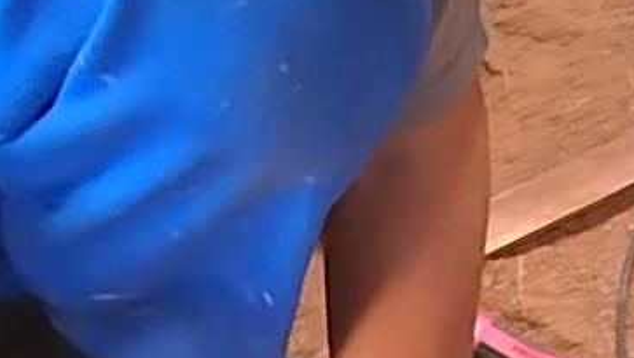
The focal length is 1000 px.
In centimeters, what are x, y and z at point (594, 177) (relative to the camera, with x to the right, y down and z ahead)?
(20.8, -0.2, 73.3)

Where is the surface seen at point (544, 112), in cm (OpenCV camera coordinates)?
(18.2, -5.4, 79.0)

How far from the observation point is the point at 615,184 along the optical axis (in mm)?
731

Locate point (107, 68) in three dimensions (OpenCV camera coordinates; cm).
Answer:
(-4.5, -2.4, 22.2)

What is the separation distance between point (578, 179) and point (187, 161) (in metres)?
0.545

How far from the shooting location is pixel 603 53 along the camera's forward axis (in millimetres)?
839

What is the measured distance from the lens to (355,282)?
434mm

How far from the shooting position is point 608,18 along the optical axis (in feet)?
2.825

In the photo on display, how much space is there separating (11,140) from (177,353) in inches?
7.16

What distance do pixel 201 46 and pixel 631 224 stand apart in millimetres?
579

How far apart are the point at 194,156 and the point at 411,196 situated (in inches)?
7.82

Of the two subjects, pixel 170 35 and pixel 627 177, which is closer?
pixel 170 35

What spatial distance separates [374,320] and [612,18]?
532mm

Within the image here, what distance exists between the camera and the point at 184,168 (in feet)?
0.791

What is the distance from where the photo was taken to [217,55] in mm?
210

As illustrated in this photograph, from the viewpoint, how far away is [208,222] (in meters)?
0.271

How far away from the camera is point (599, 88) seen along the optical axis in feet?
2.617

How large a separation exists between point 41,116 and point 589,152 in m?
0.573

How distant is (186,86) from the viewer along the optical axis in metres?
0.216
